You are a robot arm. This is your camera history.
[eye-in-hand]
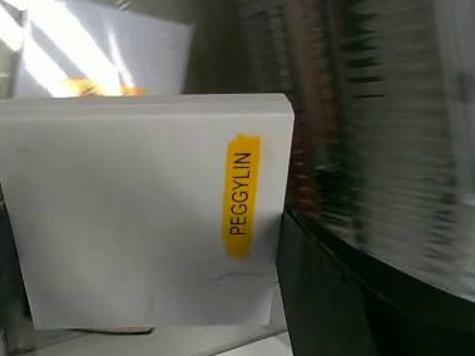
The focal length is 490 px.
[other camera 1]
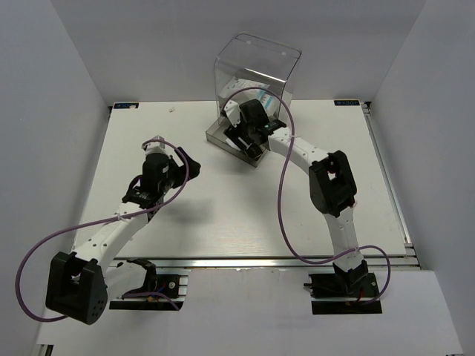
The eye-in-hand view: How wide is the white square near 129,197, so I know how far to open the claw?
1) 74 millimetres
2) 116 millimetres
1
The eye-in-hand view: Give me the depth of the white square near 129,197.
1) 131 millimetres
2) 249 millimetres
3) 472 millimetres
1
